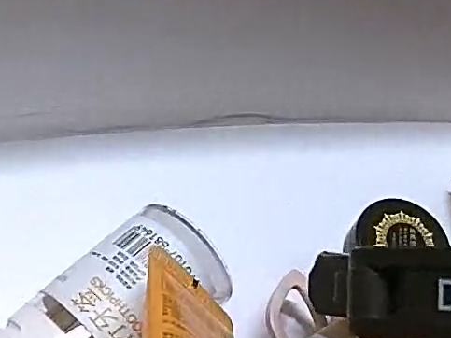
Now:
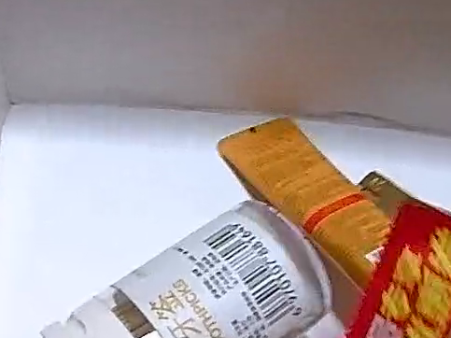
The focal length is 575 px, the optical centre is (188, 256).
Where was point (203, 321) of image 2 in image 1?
[119, 309]
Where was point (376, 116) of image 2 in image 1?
[260, 115]
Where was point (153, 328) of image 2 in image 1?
[79, 322]
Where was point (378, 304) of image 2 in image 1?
moved
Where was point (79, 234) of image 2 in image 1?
[8, 258]
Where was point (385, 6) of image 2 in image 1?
[247, 16]
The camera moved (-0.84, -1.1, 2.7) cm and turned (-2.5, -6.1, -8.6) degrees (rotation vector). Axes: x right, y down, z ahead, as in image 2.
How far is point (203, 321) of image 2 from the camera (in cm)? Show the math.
In image 1: (119, 309)
Lens distortion: small
Corrected for the turn = (119, 309) rotated by (2.5, 6.1, 8.6) degrees = (175, 277)
Parallax in y = 277 - 321 = -44 px
Pixels from centre = 277 - 256 = 21 px
Depth = (focal length · move down - pixels from centre · move ahead) / parallax = (575 · (-1.1) - 21 · 2.7) / (-44) = (-632.5 - 56.7) / (-44) = -689.2 / (-44) = 15.7 cm
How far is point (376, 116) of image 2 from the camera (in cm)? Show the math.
In image 1: (260, 115)
Lens distortion: too large to triangulate
Depth ≈ 24.0 cm
